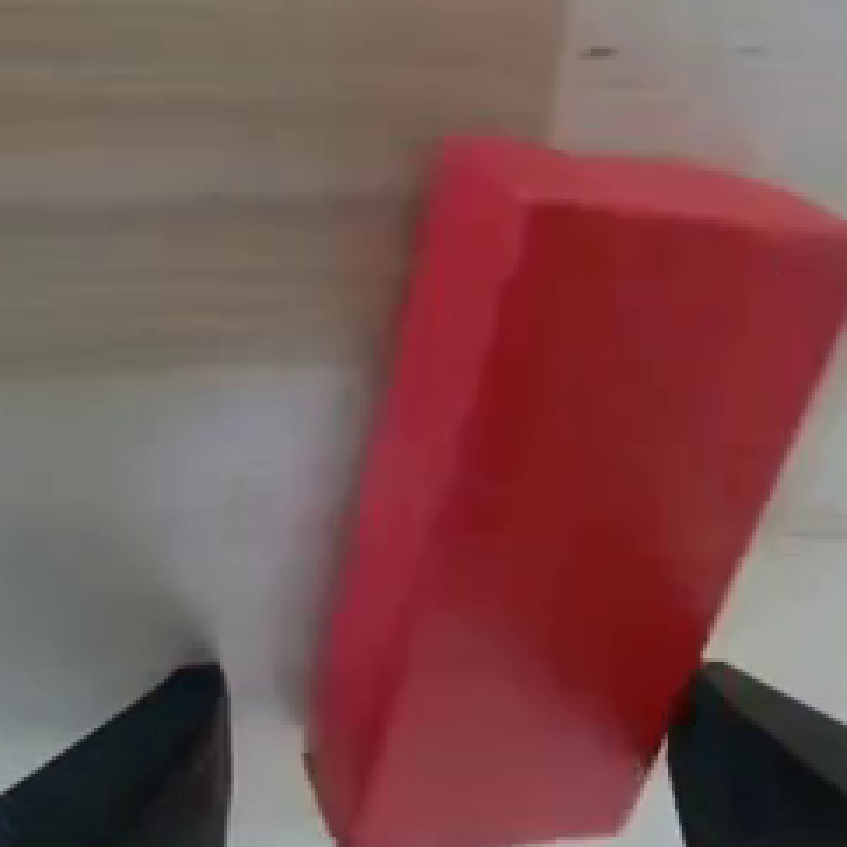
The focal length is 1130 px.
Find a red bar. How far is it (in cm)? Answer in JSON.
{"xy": [631, 285], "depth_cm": 7.5}
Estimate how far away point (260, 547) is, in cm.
9.4
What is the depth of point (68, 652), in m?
0.09
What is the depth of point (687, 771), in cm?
10.1
